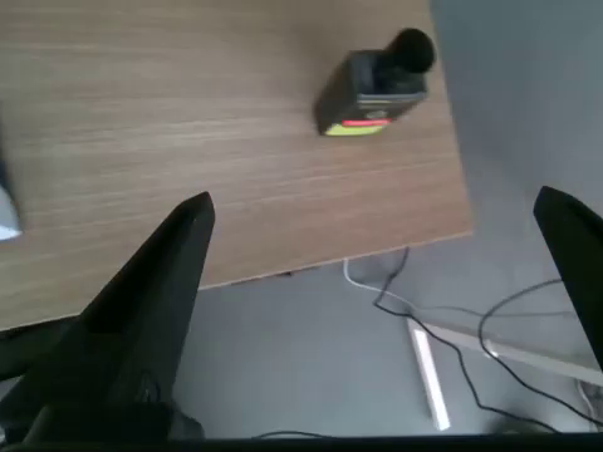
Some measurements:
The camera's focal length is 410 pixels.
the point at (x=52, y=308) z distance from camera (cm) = 32.1
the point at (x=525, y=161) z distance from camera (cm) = 135.9
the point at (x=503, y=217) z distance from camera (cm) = 131.3
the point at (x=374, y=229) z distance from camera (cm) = 39.9
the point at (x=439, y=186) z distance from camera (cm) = 42.5
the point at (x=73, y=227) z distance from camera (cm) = 32.9
